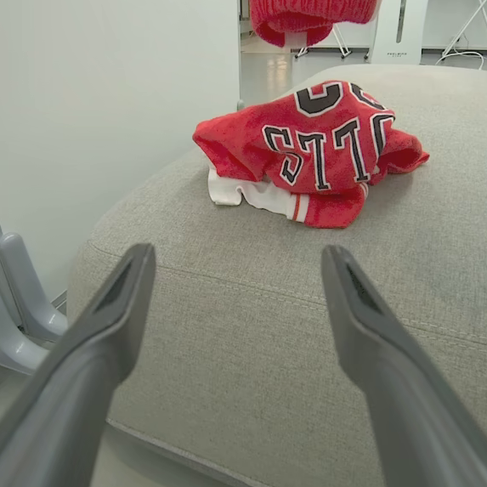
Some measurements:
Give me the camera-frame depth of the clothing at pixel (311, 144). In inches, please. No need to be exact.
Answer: 14 in
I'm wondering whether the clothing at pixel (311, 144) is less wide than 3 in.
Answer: No
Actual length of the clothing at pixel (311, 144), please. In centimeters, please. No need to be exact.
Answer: 19 cm
